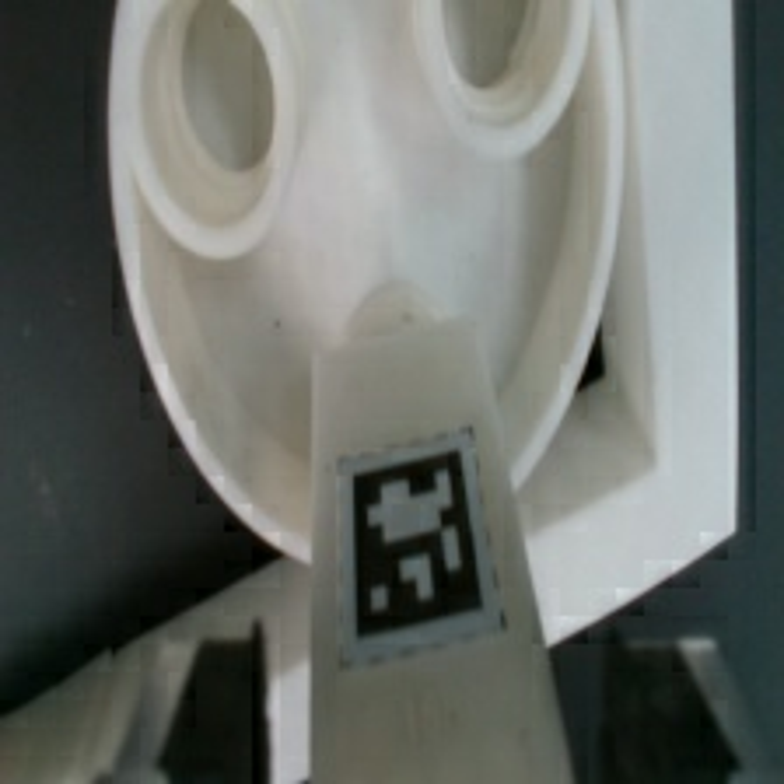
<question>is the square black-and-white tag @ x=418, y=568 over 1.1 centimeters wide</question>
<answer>Yes</answer>
